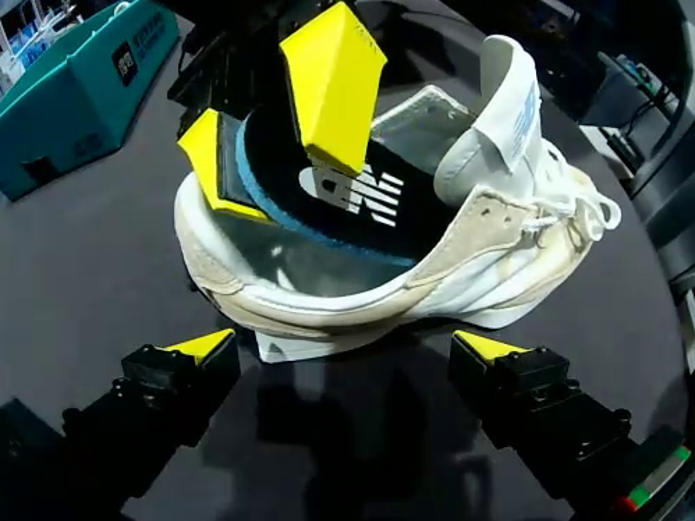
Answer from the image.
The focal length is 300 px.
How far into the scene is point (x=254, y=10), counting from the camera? About 0.085 meters
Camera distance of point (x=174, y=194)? About 0.234 meters
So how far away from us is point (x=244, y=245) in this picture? About 0.104 meters
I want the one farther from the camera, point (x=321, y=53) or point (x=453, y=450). Point (x=453, y=450)
